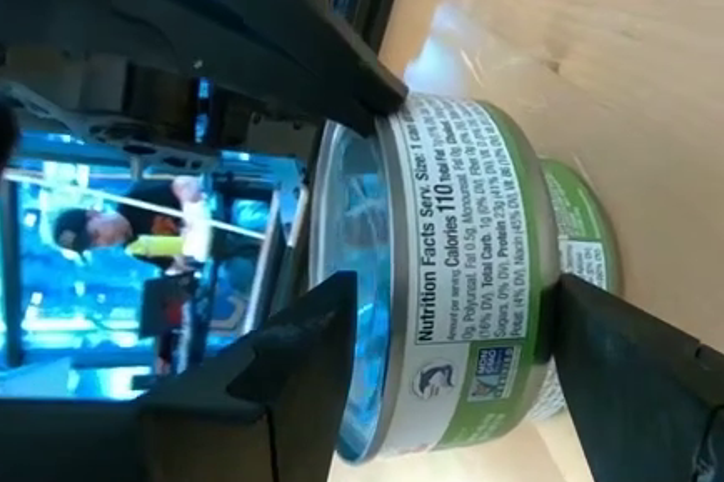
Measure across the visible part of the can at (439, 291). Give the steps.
Physical size ≈ 6.9 cm
Edges: (410, 97), (462, 444)
Size in pixels = √((462 - 410)² + (444 - 97)²) = 351 px
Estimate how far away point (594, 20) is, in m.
0.159
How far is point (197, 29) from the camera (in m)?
0.093
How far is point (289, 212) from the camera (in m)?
0.418
